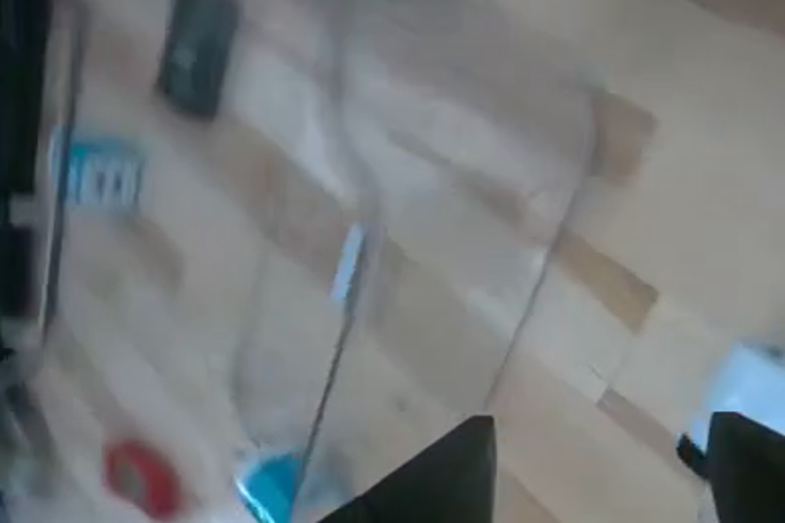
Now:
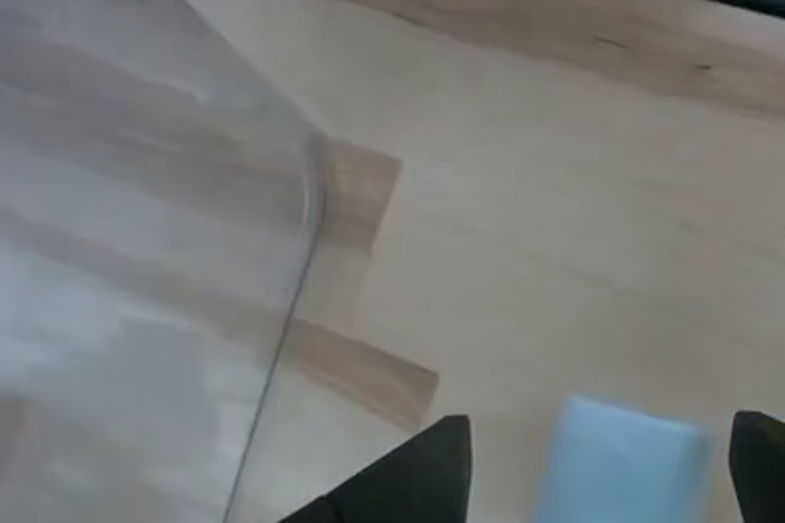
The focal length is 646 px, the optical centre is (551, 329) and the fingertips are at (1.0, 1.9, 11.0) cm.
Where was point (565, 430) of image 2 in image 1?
[728, 370]
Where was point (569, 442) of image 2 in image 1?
[729, 380]
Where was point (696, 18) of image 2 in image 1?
out of view
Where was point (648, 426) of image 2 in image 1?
out of view
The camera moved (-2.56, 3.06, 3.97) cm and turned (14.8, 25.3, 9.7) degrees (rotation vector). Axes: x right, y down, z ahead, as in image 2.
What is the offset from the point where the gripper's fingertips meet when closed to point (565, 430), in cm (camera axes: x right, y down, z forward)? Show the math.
Same point in image 1: (728, 370)
Lens distortion: small
With the camera's turn undone = (728, 370) rotated by (-14.8, -25.3, -9.7) degrees = (458, 536)
Parallax in x = 458 - 565 = -107 px
Pixels from centre = 458 - 551 = -93 px
Depth = (focal length * move right - pixels from centre * move ahead) / parallax = (646 * (-2.56) - (-93) * 3.97) / (-107) = (-1653.76 - (-369.21)) / (-107) = -1284.55 / (-107) = 12.0 cm
Right of the camera = (x - centre x) * depth / focal length = (565 - 551) * 12.0 / 646 = 0.3 cm
Down from the camera = (y - centre y) * depth / focal length = (430 - 329) * 12.0 / 646 = 1.9 cm
From the fingertips = (right, down, depth) - fingertips = (0.3, 1.9, 12.0) - (1.0, 1.9, 11.0) = (-0.7, 0.0, 1.0) cm
Would closing now pinch that exact spot? maybe
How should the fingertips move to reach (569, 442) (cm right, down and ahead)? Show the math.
Same point in image 1: (729, 380)
Lens distortion: small
With the camera's turn undone = (729, 380) rotated by (-14.8, -25.3, -9.7) degrees = (461, 546)
Parallax in x = 461 - 569 = -108 px
Pixels from centre = 461 - 551 = -90 px
Depth = (focal length * move right - pixels from centre * move ahead) / parallax = (646 * (-2.56) - (-90) * 3.97) / (-108) = (-1653.76 - (-357.3)) / (-108) = -1296.46 / (-108) = 12.0 cm
Right of the camera = (x - centre x) * depth / focal length = (569 - 551) * 12.0 / 646 = 0.3 cm
Down from the camera = (y - centre y) * depth / focal length = (442 - 329) * 12.0 / 646 = 2.1 cm
From the fingertips = (right, down, depth) - fingertips = (0.3, 2.1, 12.0) - (1.0, 1.9, 11.0) = (-0.7, 0.2, 1.0) cm
Would closing now pinch that exact spot? maybe
